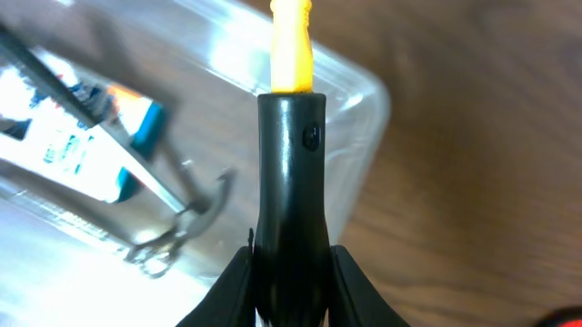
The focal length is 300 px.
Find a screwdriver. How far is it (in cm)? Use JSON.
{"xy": [292, 254], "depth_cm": 7.7}
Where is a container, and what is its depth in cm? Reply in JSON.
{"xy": [180, 49], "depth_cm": 23.4}
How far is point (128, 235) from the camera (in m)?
0.229
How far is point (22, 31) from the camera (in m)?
0.224
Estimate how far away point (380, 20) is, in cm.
24.8
